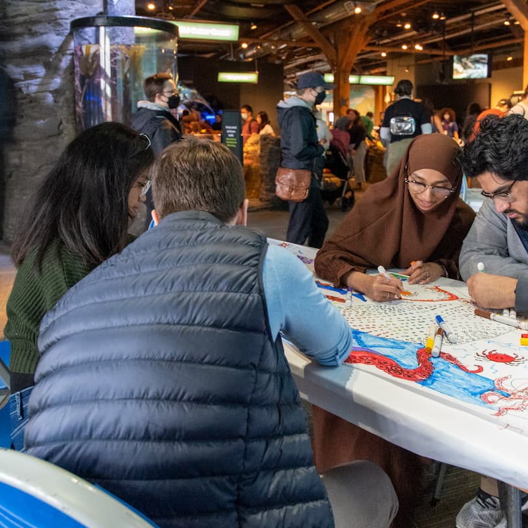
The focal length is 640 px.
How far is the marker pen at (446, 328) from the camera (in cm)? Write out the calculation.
Edge pixels: (435, 315), (455, 343)
True span parallel to the image plane ≈ 9.5 cm
Span in pixels = √((455 - 435)² + (343 - 315)²) = 34 px
Distance from the camera = focal length × true span / span in pixels = 640 × 9.5 / 34 = 178.8 cm
